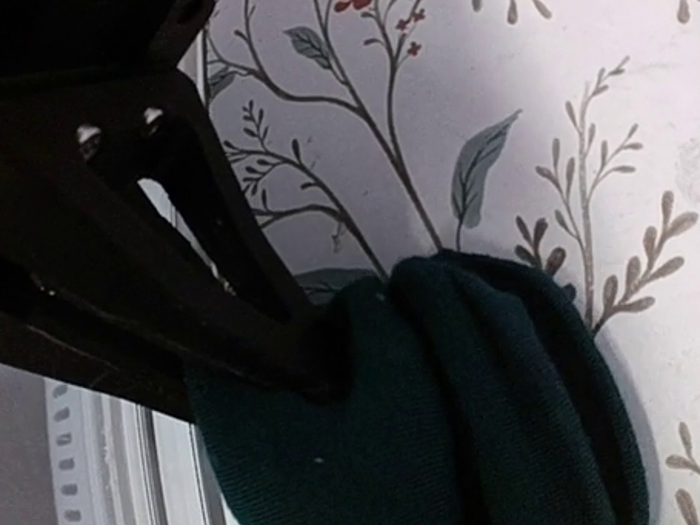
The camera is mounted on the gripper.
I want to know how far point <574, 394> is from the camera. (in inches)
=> About 3.4 inches from the camera.
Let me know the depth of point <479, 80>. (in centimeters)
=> Close to 11.7 centimeters.
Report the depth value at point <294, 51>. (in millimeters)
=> 157 millimeters or so.
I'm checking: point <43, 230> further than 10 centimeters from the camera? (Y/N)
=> N
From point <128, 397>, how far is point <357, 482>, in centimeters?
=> Somewhere around 4.5 centimeters.
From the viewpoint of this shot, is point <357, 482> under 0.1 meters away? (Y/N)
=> Y
